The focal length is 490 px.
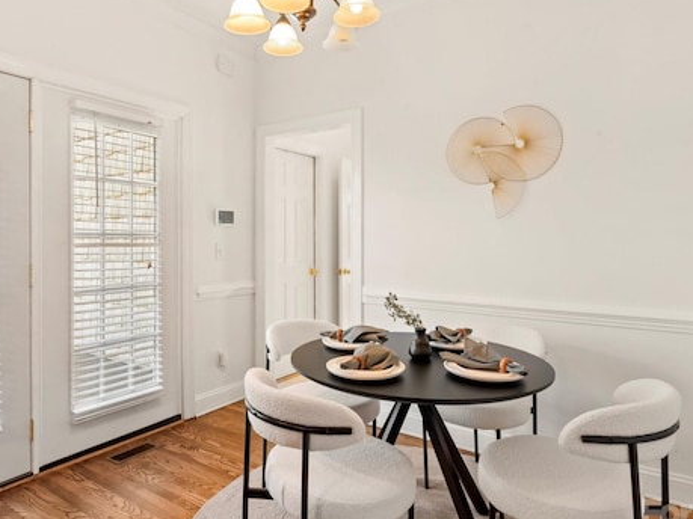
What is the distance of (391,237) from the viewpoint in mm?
3313

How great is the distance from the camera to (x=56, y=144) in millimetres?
2592

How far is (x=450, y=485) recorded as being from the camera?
6.11 ft

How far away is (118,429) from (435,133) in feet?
8.92

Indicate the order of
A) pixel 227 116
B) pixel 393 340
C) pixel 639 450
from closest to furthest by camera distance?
pixel 639 450 → pixel 393 340 → pixel 227 116

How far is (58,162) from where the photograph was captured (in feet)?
8.54

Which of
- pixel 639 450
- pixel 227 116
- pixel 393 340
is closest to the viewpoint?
pixel 639 450

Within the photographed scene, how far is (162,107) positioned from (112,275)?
1148 mm

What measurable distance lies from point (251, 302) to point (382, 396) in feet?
8.26

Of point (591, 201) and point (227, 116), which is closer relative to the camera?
point (591, 201)

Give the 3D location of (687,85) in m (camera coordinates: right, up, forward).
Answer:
(1.62, 0.83, 2.47)

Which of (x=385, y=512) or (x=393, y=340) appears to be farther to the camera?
(x=393, y=340)

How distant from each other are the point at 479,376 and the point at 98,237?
89.3 inches

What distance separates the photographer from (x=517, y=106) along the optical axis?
288cm

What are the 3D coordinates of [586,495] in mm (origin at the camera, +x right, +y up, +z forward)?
(719, -713, 1518)

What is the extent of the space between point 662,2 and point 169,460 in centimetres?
355

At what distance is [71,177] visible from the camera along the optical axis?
2660 millimetres

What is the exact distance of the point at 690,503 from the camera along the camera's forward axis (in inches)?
98.0

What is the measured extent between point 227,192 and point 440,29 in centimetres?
186

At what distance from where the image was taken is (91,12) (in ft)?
9.08

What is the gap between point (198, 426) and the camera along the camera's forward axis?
3298 millimetres

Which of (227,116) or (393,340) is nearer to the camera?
(393,340)

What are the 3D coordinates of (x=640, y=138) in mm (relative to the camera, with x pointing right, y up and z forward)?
(1469, 609, 2568)
